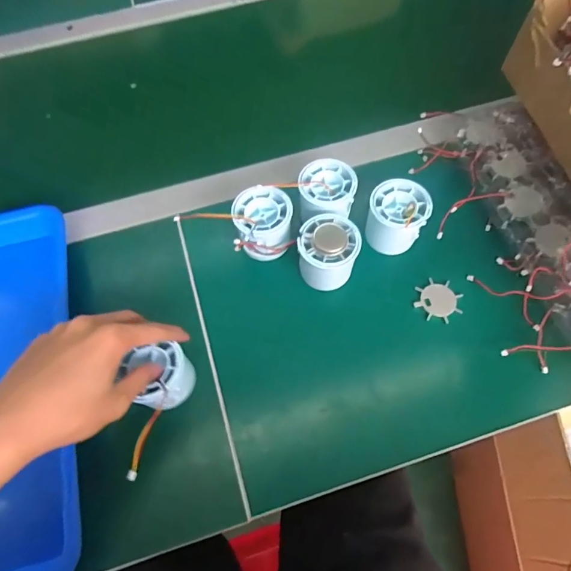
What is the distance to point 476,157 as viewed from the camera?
420mm

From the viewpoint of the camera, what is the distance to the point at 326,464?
1.658 ft

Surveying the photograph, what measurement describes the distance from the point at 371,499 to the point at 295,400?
0.454 feet

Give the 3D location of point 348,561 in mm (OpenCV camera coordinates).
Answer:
(59, 257, 385)

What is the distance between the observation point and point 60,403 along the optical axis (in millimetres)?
241

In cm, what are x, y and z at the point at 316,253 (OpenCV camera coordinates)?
(2.7, -2.9, 36.7)

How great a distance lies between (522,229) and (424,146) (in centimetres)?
14.4

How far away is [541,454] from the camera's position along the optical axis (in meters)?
0.661

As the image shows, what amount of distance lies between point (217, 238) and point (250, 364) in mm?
156

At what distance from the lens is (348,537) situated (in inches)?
15.69

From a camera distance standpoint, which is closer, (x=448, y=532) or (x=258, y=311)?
(x=258, y=311)

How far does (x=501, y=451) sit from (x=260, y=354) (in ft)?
1.696

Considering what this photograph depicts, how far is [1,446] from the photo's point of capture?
0.221 m

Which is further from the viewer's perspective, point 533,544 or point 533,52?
point 533,544

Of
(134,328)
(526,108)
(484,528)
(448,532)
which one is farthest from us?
(448,532)

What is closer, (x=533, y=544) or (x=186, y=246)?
(x=186, y=246)

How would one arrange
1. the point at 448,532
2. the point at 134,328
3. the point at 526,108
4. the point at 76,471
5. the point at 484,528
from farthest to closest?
the point at 448,532 → the point at 484,528 → the point at 526,108 → the point at 76,471 → the point at 134,328

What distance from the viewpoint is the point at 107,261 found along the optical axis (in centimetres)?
43.5

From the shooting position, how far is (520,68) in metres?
0.411

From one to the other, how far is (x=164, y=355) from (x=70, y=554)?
15.0 cm

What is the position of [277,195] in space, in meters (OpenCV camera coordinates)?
(-0.007, -0.086, 0.392)

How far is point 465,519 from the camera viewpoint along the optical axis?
907 mm

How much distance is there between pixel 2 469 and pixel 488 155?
468mm
